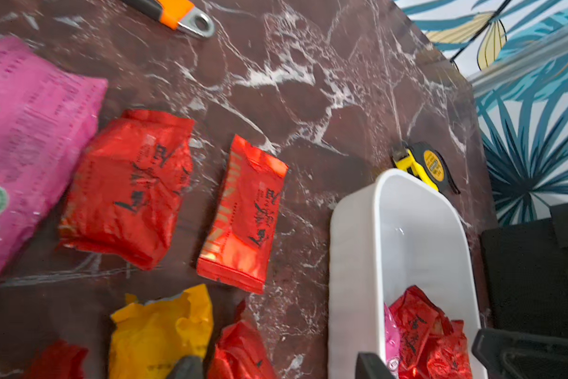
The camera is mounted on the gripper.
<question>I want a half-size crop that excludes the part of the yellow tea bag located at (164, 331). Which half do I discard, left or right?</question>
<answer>left</answer>
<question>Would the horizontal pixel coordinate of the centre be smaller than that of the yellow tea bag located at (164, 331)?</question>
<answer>no</answer>
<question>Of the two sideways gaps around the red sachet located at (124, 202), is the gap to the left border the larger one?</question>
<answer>no</answer>
